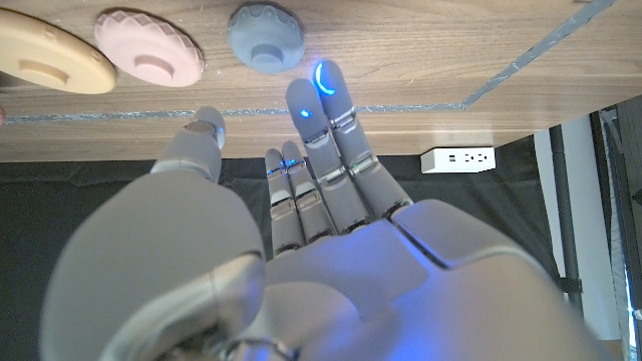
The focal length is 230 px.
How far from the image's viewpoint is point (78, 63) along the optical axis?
193 millimetres

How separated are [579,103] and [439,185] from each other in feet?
0.924

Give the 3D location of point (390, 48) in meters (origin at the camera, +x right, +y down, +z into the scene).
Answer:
(0.068, -0.115, 0.205)

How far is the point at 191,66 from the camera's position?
0.649 feet

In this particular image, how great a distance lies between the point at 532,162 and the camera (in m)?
0.511

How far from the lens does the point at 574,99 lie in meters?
0.301

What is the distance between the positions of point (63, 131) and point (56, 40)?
315 mm

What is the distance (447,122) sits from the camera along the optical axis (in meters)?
0.373

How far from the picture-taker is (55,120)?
343 millimetres

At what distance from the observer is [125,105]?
0.302m

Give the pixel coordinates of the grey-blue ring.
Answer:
(267, 36)

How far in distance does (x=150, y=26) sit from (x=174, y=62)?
2.8 centimetres

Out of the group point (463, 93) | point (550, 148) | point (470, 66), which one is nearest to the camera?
point (470, 66)

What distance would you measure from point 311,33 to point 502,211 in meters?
0.588

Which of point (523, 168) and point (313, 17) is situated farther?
point (523, 168)

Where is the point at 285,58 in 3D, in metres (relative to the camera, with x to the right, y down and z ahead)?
(-0.025, -0.095, 0.182)

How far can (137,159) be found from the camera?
583 millimetres

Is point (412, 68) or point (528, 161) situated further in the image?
point (528, 161)
